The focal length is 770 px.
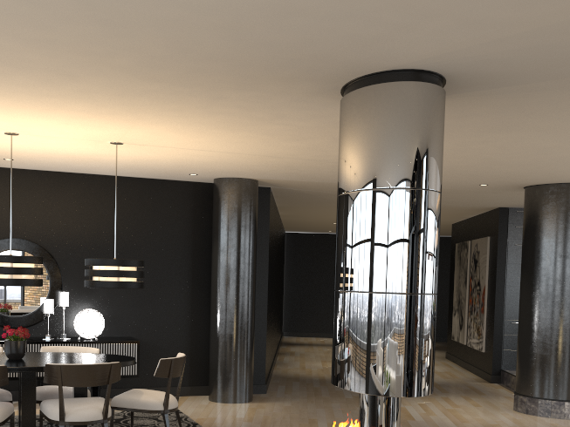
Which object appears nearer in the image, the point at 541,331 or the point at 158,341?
the point at 541,331

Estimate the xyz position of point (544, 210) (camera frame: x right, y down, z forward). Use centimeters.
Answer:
(303, -3, 910)

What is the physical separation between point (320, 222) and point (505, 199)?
19.9 ft

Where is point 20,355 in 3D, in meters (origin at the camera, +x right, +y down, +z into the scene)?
(-2.32, 1.24, 6.66)

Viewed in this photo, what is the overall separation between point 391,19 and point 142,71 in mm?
1676

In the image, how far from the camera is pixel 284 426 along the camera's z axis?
782 cm

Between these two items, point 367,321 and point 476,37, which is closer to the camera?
point 476,37

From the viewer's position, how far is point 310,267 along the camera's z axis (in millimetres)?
20144

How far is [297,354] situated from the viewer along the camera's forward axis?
1545 centimetres

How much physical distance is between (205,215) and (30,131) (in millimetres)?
3469

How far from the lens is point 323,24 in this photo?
374 cm

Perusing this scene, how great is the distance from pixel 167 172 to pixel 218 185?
2.27ft

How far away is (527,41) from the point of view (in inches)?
153

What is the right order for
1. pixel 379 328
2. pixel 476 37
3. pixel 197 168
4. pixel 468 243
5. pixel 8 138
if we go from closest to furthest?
pixel 476 37 → pixel 379 328 → pixel 8 138 → pixel 197 168 → pixel 468 243

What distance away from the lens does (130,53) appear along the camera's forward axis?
431cm

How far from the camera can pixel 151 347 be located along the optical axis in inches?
376

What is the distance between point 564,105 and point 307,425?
430cm

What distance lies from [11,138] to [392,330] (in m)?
4.11

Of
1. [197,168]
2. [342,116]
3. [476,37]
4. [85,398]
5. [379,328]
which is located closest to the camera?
[476,37]

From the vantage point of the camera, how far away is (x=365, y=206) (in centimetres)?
450

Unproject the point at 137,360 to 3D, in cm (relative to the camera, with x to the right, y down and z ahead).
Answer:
(-173, 171, 888)

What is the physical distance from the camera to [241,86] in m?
4.96

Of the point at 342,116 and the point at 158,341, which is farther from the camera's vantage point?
the point at 158,341
